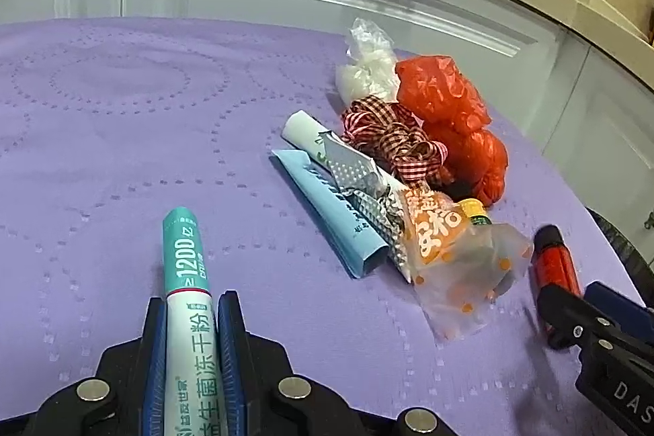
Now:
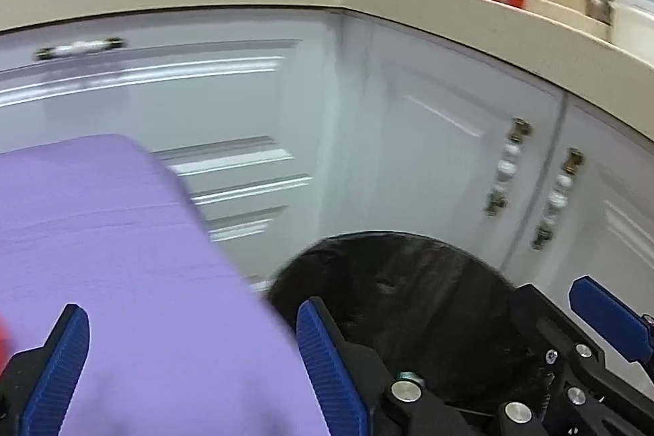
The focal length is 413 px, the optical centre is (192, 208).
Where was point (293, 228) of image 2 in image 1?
hidden
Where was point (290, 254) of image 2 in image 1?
hidden
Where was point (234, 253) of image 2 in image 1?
hidden
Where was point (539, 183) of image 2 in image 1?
out of view
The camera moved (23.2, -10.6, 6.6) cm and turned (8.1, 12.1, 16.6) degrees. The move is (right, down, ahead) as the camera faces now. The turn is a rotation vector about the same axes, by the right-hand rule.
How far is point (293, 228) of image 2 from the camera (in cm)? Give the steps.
Match in image 1: hidden, so can't triangulate
Estimated depth ≈ 82.6 cm
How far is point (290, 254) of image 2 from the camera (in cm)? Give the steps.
Match in image 1: hidden, so can't triangulate
Estimated depth ≈ 86.2 cm
